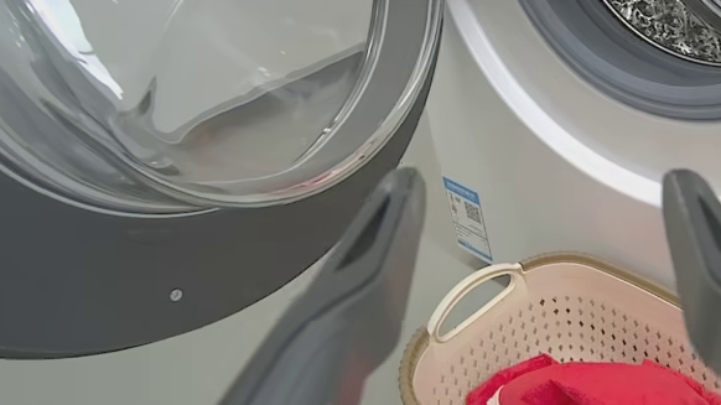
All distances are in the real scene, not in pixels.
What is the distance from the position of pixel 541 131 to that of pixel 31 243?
1.209 ft

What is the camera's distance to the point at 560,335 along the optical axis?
58.3cm

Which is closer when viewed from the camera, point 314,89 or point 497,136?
point 314,89

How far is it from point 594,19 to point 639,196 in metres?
0.150

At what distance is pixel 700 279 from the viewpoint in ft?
0.261

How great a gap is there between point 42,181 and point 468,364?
358 millimetres

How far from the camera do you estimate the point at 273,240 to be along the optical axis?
0.446 meters

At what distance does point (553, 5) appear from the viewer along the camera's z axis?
452mm

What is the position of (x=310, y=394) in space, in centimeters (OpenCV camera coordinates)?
(-0.6, 2.3, 7.7)

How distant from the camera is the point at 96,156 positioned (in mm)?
354

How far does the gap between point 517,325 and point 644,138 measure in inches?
8.69

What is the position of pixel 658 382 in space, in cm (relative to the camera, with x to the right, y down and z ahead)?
(22.0, 13.8, 42.6)

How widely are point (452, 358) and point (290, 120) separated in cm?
26.7

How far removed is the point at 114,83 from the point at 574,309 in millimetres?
422

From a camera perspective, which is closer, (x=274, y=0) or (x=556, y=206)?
(x=274, y=0)

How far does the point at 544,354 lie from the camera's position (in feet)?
1.792

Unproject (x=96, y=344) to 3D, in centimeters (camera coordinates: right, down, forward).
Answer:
(-14.3, 7.9, 38.6)

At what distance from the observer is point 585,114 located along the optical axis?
488 mm

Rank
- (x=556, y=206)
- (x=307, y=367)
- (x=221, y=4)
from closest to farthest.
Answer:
(x=307, y=367)
(x=221, y=4)
(x=556, y=206)

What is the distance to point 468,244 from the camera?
2.470ft

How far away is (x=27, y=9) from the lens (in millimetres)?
319

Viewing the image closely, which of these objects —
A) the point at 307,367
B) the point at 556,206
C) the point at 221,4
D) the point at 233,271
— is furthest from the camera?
the point at 556,206

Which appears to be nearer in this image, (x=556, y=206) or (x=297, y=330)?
(x=297, y=330)
